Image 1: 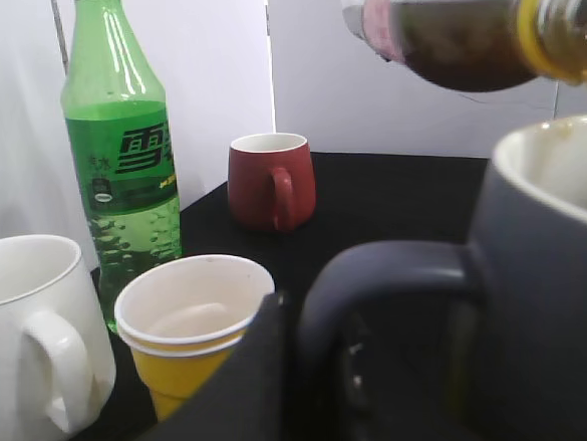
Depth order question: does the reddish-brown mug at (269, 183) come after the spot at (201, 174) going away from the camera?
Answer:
no
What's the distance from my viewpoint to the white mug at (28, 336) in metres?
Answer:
0.244 m
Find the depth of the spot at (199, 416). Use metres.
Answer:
0.065 m
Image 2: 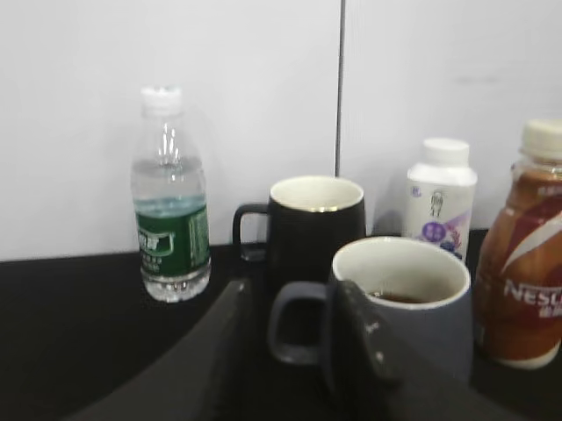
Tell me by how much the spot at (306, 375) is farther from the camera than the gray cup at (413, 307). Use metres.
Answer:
0.060 m
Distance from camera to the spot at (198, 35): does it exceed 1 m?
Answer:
no
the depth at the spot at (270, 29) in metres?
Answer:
0.404 m
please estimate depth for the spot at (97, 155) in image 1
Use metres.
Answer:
0.292 m
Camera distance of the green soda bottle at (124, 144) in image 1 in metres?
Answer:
0.292 m
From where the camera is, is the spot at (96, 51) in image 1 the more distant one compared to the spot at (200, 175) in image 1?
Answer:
no
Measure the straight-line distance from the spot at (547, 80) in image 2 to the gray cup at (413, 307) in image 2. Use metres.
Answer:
0.366 m
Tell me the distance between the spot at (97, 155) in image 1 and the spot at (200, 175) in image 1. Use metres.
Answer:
0.297 m
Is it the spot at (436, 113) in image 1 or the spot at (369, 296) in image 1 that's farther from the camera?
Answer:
the spot at (436, 113) in image 1
